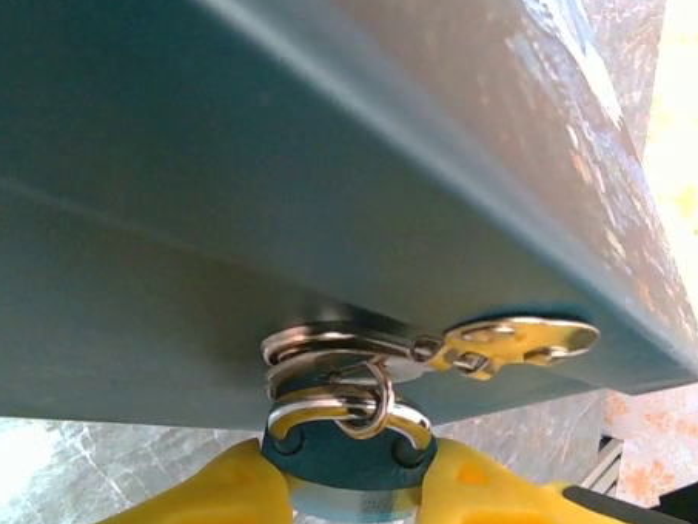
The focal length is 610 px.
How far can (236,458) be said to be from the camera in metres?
0.086

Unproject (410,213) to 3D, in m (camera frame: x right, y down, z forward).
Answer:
(0.005, -0.004, 0.046)

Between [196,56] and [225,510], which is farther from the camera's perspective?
[225,510]

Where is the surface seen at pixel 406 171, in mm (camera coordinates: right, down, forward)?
(4, -6, 42)

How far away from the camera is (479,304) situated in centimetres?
6.3

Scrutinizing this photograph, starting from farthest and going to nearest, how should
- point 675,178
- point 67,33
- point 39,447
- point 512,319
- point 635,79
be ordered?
1. point 675,178
2. point 635,79
3. point 39,447
4. point 512,319
5. point 67,33

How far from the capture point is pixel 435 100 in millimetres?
42

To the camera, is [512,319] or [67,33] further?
[512,319]

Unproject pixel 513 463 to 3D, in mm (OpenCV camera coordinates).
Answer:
(106, 129, 389)

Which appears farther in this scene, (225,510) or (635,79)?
(635,79)

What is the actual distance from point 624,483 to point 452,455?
61.9cm

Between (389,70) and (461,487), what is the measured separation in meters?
0.057

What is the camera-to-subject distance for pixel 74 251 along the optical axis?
52 mm

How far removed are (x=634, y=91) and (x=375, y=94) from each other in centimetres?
47.6

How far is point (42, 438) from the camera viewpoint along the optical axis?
14.8cm

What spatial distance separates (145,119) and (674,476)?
66.8cm

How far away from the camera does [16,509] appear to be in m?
0.146

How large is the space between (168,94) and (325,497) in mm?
62

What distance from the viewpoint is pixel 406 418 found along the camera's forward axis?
0.265ft

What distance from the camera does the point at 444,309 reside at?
6.3 cm

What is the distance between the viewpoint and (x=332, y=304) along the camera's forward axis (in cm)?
6.5

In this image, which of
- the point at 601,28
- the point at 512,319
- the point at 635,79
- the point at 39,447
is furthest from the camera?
the point at 635,79
